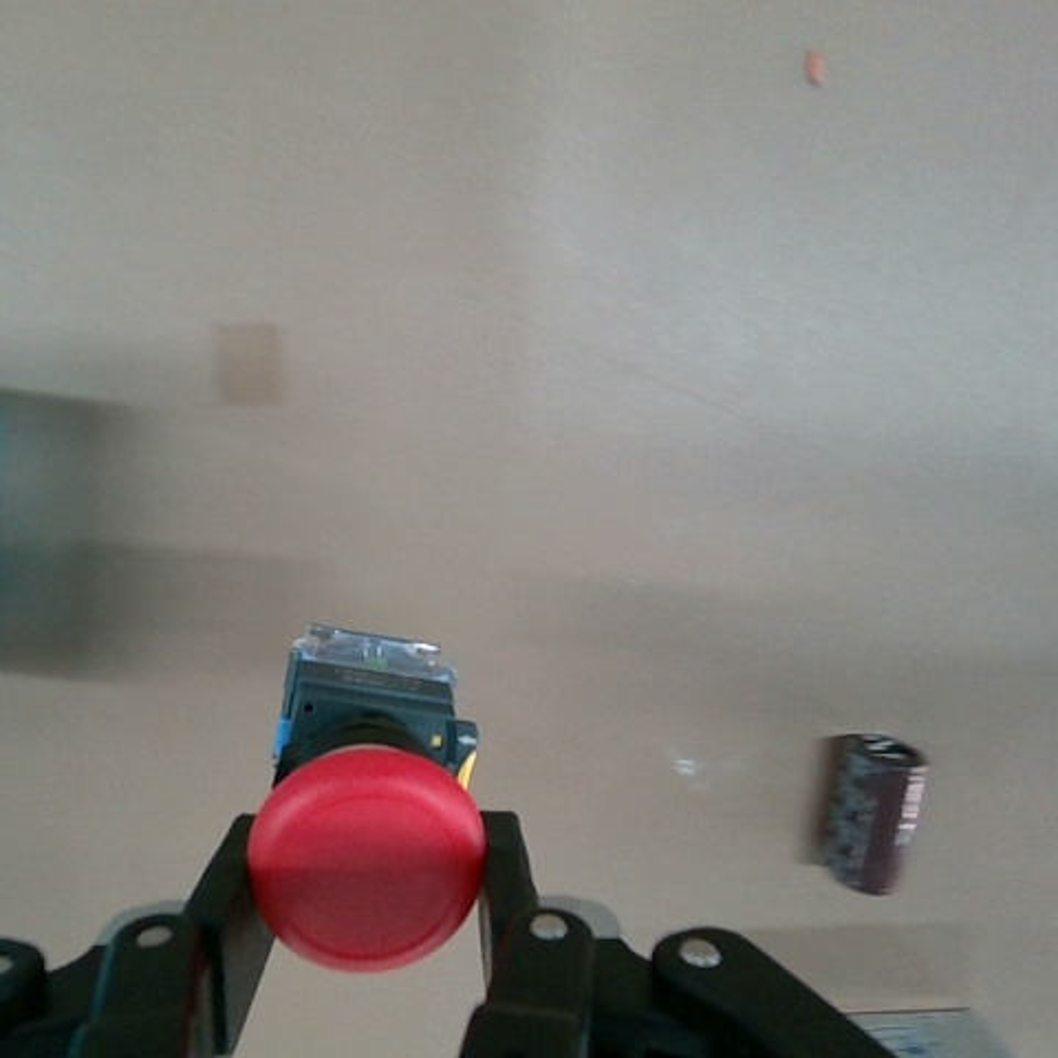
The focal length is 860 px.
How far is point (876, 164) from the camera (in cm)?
31.2
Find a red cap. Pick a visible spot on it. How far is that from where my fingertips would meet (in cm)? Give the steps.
Where the fingertips would meet: pixel (376, 861), depth ≈ 16.4 cm
Red cap: pixel (366, 847), depth ≈ 13.1 cm
Ahead = object depth - fingertip depth = 13.1 - 16.4 = -3.3 cm
Right of the fingertips ≈ 0.1 cm
Down from the fingertips ≈ -1.5 cm
Straight-line distance = sqrt(ahead^2 + right^2 + down^2) = sqrt((-3.3)^2 + 0.1^2 + (-1.5)^2) = 3.6 cm
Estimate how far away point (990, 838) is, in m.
0.39
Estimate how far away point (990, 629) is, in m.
0.36
